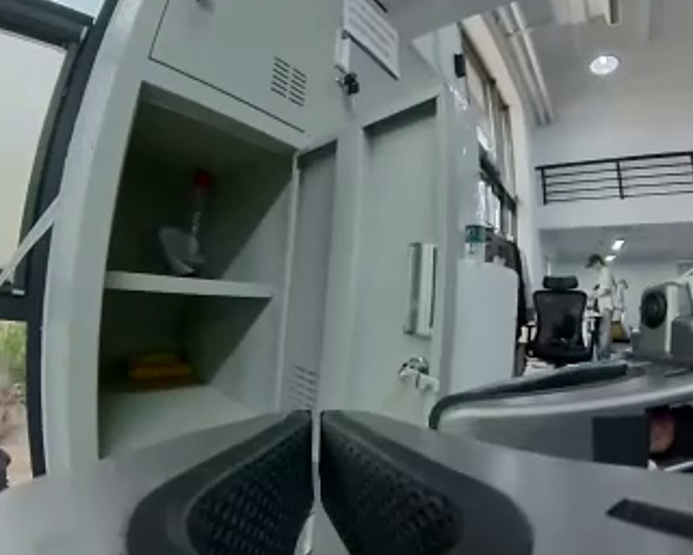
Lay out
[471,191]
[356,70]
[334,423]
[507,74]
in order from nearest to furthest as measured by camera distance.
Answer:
[334,423]
[356,70]
[471,191]
[507,74]

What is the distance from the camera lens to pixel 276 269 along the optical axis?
0.50 meters

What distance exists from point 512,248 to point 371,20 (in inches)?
94.00

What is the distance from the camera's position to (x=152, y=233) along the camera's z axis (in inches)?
23.38

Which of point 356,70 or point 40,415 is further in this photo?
point 40,415

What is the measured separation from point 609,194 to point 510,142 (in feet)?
6.75

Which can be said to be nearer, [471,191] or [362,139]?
[362,139]

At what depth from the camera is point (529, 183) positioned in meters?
5.66

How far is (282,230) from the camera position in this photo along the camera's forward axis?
0.49 meters

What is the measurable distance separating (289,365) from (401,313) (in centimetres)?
21.2

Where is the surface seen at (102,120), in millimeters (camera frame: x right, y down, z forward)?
(-239, -155, 250)

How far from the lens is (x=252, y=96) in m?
0.39

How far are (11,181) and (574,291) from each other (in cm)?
406.3

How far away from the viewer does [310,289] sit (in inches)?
17.70

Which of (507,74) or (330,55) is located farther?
(507,74)

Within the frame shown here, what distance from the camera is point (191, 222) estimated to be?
2.071 ft

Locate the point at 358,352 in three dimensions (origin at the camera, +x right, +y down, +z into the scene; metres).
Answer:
(0.013, 0.080, 0.349)

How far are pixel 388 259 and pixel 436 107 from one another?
16.2 centimetres

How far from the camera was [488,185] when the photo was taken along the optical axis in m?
4.32

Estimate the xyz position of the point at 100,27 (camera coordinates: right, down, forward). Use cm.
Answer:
(-76.1, -79.3, 69.0)

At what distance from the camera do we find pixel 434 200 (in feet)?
1.00

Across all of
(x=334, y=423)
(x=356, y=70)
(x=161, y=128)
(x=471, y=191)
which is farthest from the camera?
(x=471, y=191)

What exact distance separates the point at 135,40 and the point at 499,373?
1390mm
